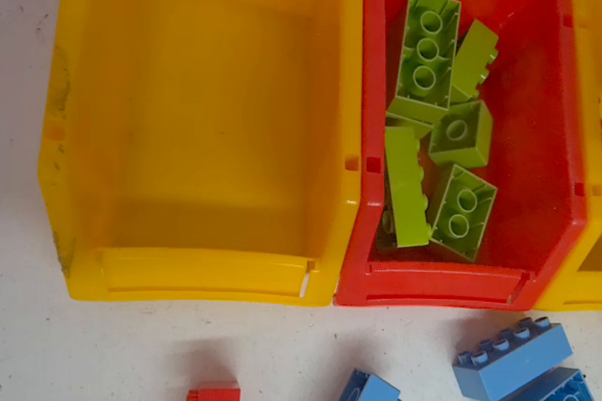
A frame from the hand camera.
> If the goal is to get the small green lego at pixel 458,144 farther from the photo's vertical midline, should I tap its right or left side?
left
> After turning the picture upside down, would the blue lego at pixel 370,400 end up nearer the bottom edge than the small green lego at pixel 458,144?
no
